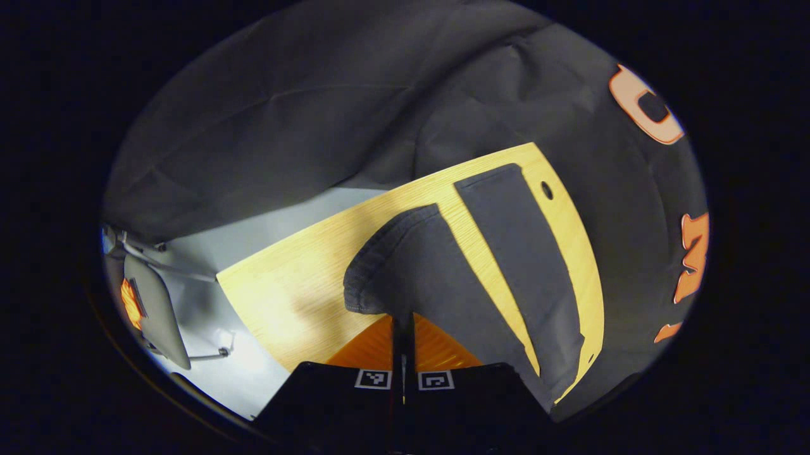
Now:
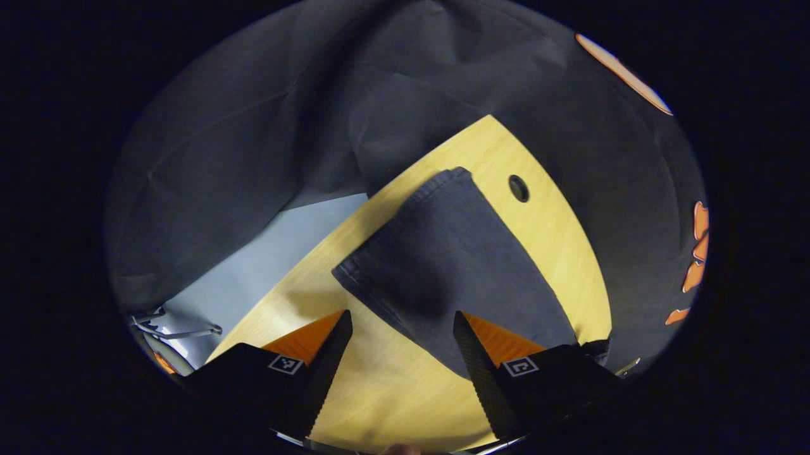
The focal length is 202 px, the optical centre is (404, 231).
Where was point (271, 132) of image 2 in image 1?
[369, 109]
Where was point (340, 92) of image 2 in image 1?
[433, 96]
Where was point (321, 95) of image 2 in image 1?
[420, 94]
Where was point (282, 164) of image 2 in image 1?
[359, 142]
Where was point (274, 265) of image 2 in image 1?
hidden
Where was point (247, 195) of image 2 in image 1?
[314, 160]
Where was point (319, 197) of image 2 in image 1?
[369, 186]
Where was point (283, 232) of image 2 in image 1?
[323, 210]
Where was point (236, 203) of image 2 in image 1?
[300, 164]
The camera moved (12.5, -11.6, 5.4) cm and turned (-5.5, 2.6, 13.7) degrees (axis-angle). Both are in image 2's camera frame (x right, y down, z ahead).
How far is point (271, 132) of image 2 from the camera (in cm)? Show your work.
Match in image 1: (369, 109)
Lens distortion: too large to triangulate
Depth ≈ 37.4 cm
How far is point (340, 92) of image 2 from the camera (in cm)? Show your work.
Match in image 1: (433, 96)
Lens distortion: too large to triangulate
Depth ≈ 42.0 cm
